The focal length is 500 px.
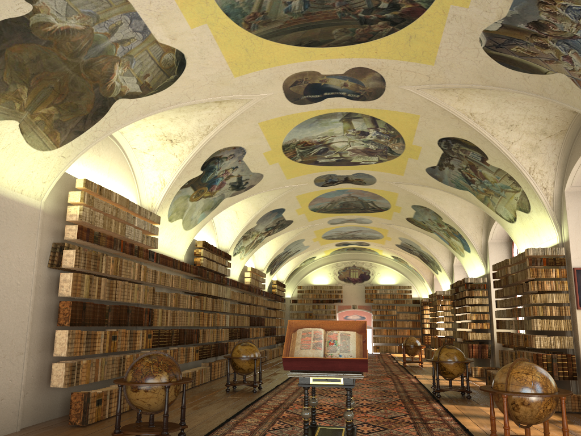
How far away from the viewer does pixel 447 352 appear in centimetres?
1379

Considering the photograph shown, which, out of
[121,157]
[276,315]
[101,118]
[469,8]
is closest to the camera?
[469,8]

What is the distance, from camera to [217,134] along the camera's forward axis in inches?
521

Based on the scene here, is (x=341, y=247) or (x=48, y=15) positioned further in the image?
(x=341, y=247)

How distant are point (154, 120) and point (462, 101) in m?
7.34

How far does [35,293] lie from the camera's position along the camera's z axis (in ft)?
31.4

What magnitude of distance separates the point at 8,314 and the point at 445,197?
15526mm

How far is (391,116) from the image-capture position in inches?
527

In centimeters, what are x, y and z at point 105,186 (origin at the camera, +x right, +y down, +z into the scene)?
(-453, -102, 1229)

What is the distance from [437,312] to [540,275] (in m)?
15.8

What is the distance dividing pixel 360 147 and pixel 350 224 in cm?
1252

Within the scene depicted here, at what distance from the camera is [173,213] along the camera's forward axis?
15242 mm

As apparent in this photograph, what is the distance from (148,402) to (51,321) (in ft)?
11.3

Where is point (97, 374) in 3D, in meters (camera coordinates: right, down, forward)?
(-4.04, 3.06, 10.53)

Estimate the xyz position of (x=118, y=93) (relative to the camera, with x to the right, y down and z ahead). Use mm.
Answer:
(-3311, -2597, 9705)

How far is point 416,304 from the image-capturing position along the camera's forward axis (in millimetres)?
37373

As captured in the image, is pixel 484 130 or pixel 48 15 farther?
pixel 484 130

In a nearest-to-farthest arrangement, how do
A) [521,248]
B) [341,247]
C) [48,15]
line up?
[48,15] → [521,248] → [341,247]

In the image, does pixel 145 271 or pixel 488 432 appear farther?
pixel 145 271

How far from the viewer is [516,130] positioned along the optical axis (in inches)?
477

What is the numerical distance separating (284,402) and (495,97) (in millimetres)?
8687

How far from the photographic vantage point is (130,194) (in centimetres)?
1362

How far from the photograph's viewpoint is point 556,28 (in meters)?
7.89
